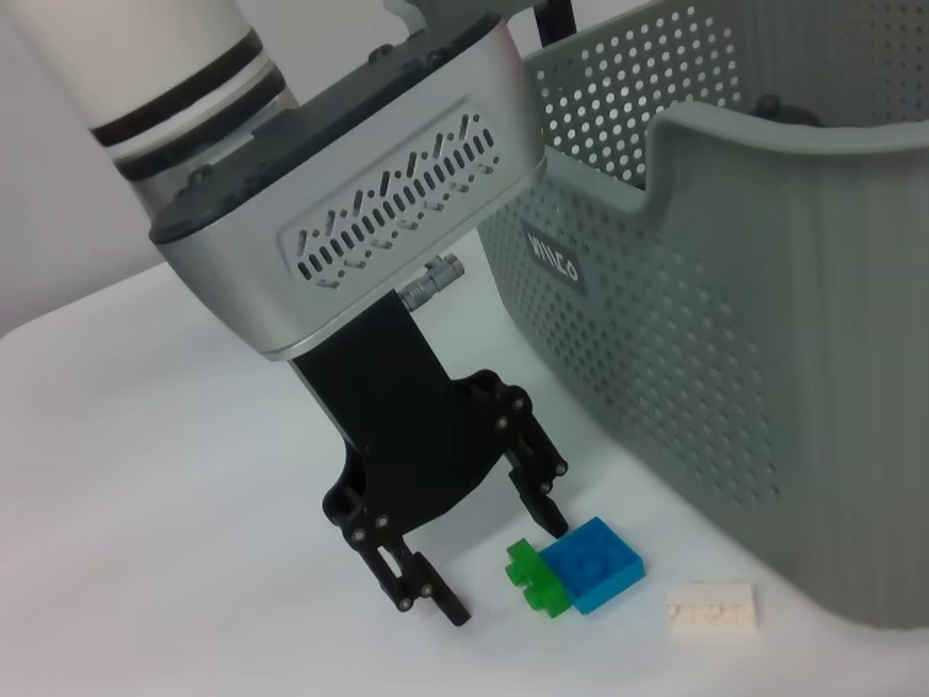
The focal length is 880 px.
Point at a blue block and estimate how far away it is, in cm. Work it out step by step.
Pixel: (595, 565)
Opposite edges: (574, 531), (616, 594)
Apparent size = sqrt((616 - 574)^2 + (594 - 531)^2) = 76 px
Physical size ≈ 3.1 cm
Depth = focal length * physical size / apparent size = 880 * 3.1 / 76 = 35.9 cm
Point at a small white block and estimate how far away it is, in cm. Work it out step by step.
Pixel: (707, 606)
Opposite edges: (666, 606), (754, 606)
Apparent size = 754 - 666 = 88 px
Physical size ≈ 3.0 cm
Depth = focal length * physical size / apparent size = 880 * 3.0 / 88 = 30.0 cm
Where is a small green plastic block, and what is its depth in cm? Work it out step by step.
Pixel: (527, 569)
Opposite edges: (510, 547), (560, 613)
Apparent size = sqrt((560 - 510)^2 + (613 - 547)^2) = 83 px
Physical size ≈ 3.4 cm
Depth = focal length * physical size / apparent size = 880 * 3.4 / 83 = 36.0 cm
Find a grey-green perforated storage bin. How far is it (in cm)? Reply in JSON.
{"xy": [730, 311], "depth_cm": 25.9}
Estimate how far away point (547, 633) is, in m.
0.345
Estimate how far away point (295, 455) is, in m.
0.486
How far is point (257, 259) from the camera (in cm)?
22.3
